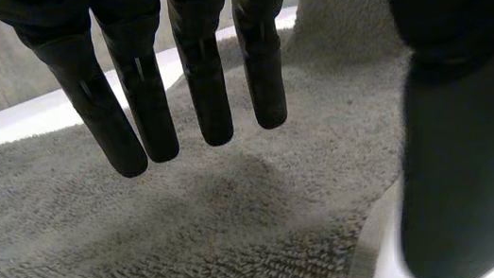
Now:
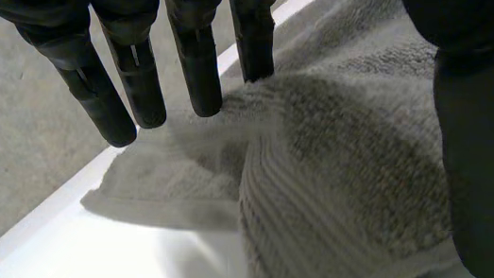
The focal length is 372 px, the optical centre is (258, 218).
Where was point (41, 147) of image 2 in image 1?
out of view
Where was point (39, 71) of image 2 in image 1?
out of view
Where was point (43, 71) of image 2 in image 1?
out of view
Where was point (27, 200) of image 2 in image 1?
out of view
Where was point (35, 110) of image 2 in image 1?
out of view
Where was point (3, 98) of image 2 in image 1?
out of view
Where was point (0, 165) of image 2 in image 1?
out of view
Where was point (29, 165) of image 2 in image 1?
out of view
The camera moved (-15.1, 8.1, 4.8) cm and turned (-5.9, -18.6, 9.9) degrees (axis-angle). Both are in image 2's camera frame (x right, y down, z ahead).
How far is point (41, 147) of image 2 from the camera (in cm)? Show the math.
In image 1: out of view, so can't triangulate
Depth ~ 56.3 cm
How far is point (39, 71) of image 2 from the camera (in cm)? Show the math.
In image 1: out of view, so can't triangulate
Depth ~ 53.5 cm
